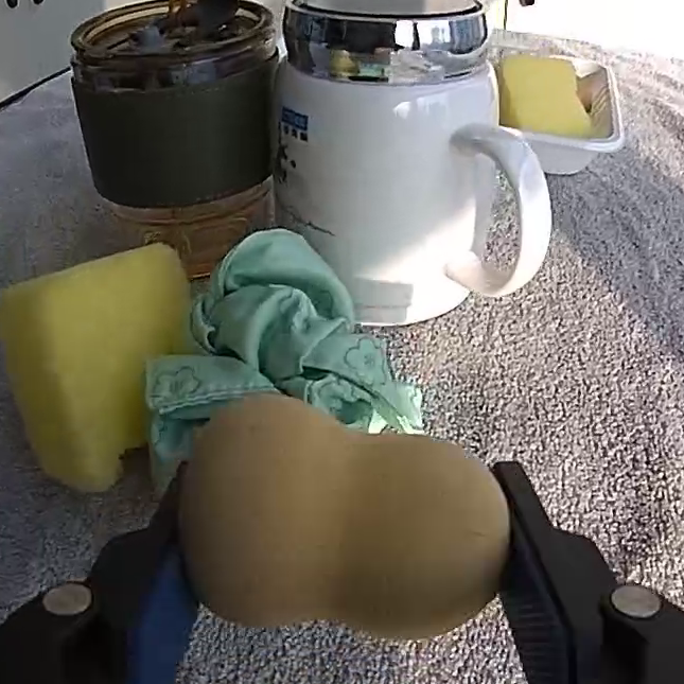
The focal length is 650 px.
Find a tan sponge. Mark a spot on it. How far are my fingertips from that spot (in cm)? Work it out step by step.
Where the fingertips would meet: at (353, 491), depth ~ 12.9 cm
Tan sponge: at (339, 530), depth ~ 9.0 cm
Forward = object depth - fingertip depth = 9.0 - 12.9 = -3.9 cm
Right of the fingertips ~ -0.2 cm
Down from the fingertips ~ -0.5 cm
Total distance = sqrt(forward**2 + right**2 + down**2) = sqrt((-3.9)**2 + (-0.2)**2 + (-0.5)**2) = 3.9 cm
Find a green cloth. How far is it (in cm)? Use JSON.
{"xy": [282, 340], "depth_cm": 17.1}
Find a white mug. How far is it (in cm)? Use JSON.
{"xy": [388, 169], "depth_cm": 21.8}
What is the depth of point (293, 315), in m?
0.172
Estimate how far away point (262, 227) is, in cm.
28.8
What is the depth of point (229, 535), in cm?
8.9
